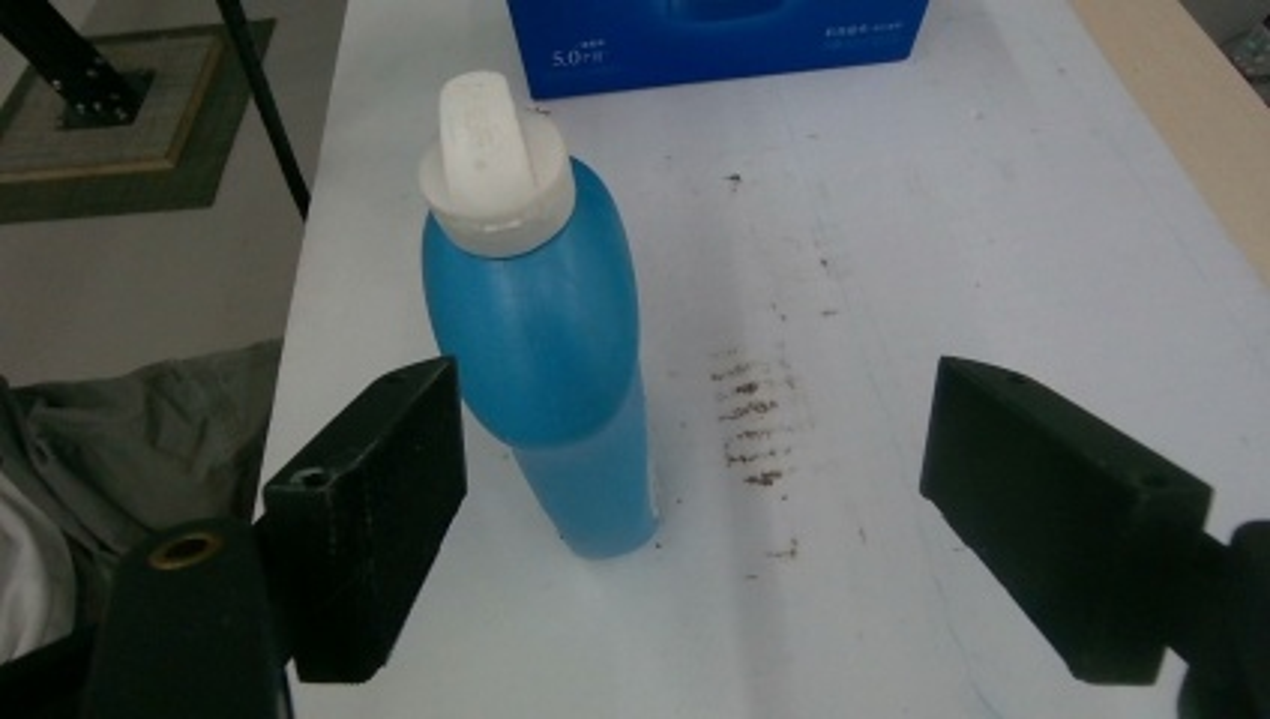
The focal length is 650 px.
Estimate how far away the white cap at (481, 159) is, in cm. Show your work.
Actual size ≈ 3.3 cm
Opposite edges: (440, 118), (555, 233)
Apparent size = √((555 − 440)² + (233 − 118)²) = 163 px
Depth = focal length × actual size ÷ apparent size = 650 × 3.3 ÷ 163 = 13.2 cm
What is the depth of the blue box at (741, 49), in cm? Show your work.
Actual size ≈ 24.2 cm
Opposite edges: (522, 49), (909, 49)
Apparent size = 909 − 522 = 387 px
Depth = focal length × actual size ÷ apparent size = 650 × 24.2 ÷ 387 = 40.6 cm
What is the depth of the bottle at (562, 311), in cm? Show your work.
Actual size ≈ 4.9 cm
Opposite edges: (433, 324), (636, 305)
Apparent size = √((636 − 433)² + (324 − 305)²) = 204 px
Depth = focal length × actual size ÷ apparent size = 650 × 4.9 ÷ 204 = 15.6 cm
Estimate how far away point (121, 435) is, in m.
0.402
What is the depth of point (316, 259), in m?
0.375
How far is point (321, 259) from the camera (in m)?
0.375
